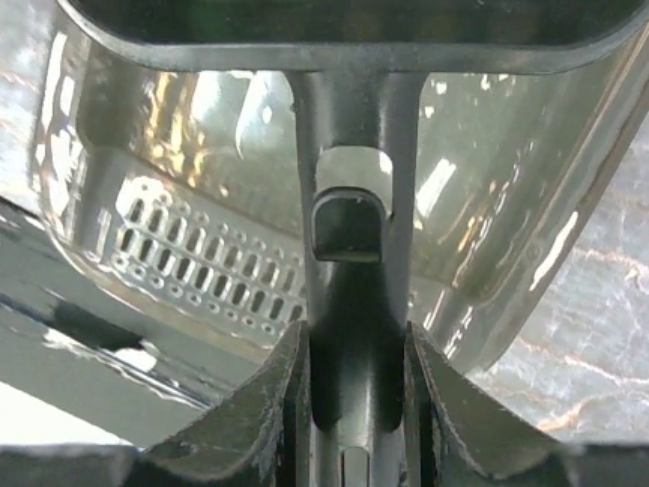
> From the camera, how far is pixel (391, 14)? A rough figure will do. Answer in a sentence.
That's 106 mm.
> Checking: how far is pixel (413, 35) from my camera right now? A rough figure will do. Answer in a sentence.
The camera is 99 mm from pixel (413, 35).
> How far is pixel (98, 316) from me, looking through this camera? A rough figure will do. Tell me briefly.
Roughly 383 mm.
